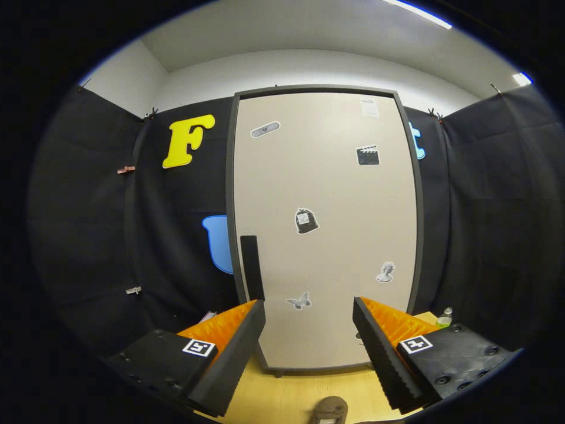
[INFO] line length the small bottle located at <444, 318> to the dark vertical handle located at <252, 268>: 0.714 metres.
[INFO] point <208, 258> observed depth: 0.791 metres.
[INFO] point <198, 235> vs the shoe cabinet located at <325, 229> depth delta: 0.461 metres.
[INFO] the shoe cabinet located at <325, 229> ↔ point <208, 258> distance: 0.638 metres.
[INFO] camera-to-small bottle located at <444, 318> distance: 0.406 metres.
[INFO] measured depth of the dark vertical handle located at <252, 268>: 0.363 metres.
[INFO] true distance point <198, 235> to point <328, 198>: 0.673 metres.
